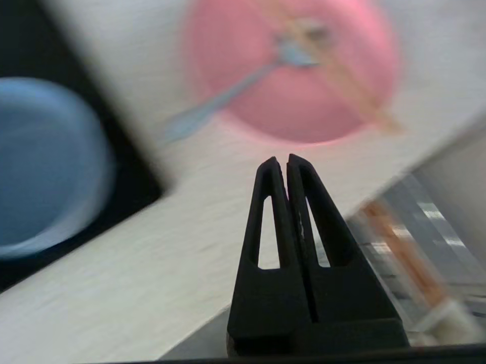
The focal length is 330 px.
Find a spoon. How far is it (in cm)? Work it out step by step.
Pixel: (187, 123)
Edges: (167, 123), (301, 49)
Size in the image = √((301 − 167)² + (123 − 49)²) = 153 px
Real size ≈ 14.7 cm
Distance = focal length × real size ÷ size in the image = 330 × 14.7 ÷ 153 = 31.7 cm
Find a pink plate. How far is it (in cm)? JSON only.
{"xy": [290, 109], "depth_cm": 30.6}
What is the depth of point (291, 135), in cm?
28.9
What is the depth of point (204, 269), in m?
0.263
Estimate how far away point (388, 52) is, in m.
0.322
